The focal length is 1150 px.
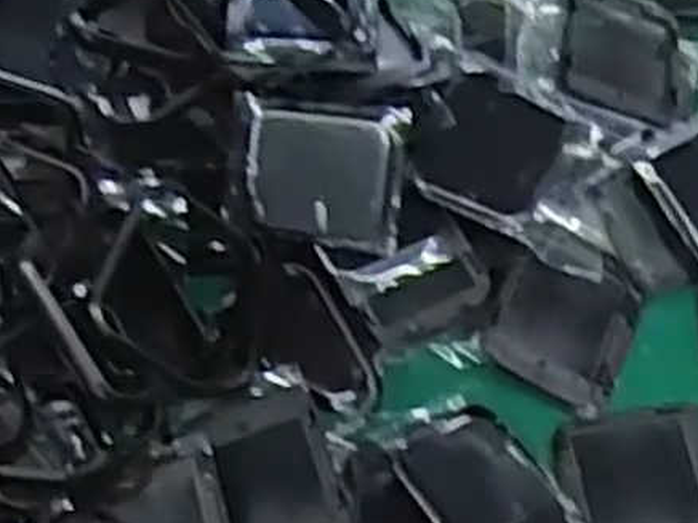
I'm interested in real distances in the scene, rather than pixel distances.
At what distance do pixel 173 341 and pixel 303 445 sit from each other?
40mm

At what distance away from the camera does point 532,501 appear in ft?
0.853

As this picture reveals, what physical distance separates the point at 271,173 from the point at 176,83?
0.111 ft

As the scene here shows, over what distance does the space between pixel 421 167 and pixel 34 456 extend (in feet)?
0.366

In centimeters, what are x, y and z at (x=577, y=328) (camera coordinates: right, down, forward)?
(5.5, 1.6, 27.7)

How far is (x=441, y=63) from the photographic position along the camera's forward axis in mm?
281

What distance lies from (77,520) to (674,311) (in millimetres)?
151

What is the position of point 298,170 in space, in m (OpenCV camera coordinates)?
(-0.012, -0.022, 0.276)

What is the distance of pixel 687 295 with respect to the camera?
11.35 inches

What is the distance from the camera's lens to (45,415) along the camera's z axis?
0.857ft

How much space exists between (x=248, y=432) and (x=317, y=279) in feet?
0.129

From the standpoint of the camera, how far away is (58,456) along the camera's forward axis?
26.1 centimetres

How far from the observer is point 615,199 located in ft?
0.943

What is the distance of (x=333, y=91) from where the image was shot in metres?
0.276

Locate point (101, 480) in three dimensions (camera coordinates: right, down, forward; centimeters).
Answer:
(-5.5, 4.8, 25.6)

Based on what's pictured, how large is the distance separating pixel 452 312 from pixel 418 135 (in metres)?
0.044

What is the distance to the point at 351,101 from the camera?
27.6cm

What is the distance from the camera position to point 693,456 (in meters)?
0.270

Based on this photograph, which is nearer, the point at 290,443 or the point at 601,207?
the point at 290,443
